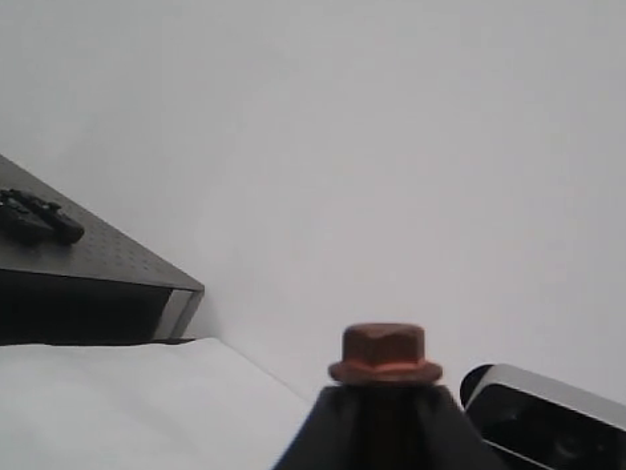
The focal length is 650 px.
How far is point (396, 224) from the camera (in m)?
0.808
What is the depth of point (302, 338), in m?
0.841
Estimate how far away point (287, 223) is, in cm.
86.2
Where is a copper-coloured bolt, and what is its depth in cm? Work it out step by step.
Position in the image: (382, 352)
Edges: (386, 324), (386, 384)
Size in pixels = 384 - 324 = 60 px
Physical size ≈ 1.0 cm
Distance = focal length × physical size / size in pixels = 650 × 1.0 / 60 = 10.8 cm
